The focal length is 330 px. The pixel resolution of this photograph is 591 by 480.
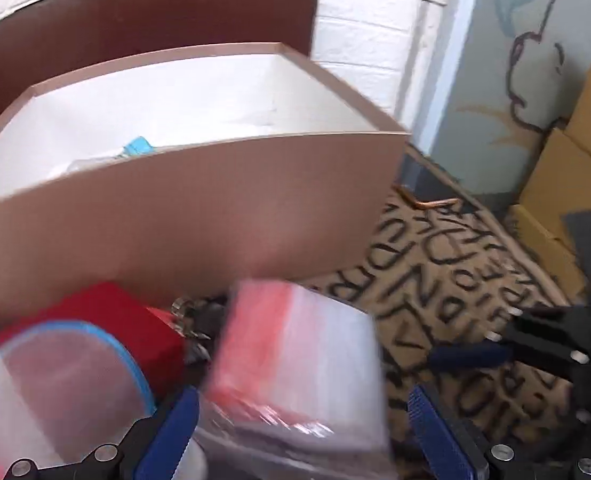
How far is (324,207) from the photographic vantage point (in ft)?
0.646

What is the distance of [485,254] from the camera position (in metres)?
0.278

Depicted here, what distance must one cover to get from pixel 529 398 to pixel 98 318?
274 millimetres

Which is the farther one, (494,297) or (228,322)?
(494,297)

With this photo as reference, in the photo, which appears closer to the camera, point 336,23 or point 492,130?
point 336,23

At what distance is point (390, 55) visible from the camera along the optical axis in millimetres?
473

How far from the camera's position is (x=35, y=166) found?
10.45 inches

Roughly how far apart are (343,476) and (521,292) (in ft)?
0.772

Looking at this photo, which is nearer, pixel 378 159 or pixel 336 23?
pixel 378 159

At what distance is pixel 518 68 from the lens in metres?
0.547

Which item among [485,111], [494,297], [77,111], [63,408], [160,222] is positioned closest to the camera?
[63,408]

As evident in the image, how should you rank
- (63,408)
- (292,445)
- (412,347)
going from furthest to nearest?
(412,347)
(292,445)
(63,408)

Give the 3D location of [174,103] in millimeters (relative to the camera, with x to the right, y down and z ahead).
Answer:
(-138, -163, 345)

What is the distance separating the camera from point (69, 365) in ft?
0.352

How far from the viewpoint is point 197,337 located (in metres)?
0.189

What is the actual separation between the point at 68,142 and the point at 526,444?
0.518 m

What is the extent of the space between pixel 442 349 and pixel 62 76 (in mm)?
439

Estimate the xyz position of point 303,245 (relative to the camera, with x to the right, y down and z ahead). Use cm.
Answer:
(0.5, 0.4, 21.5)

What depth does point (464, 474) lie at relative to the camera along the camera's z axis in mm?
56

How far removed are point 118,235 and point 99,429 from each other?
0.096 meters

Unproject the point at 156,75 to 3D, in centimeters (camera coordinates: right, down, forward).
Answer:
(-15.2, -18.9, 31.5)

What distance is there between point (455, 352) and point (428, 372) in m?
0.022

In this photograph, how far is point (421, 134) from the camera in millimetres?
565
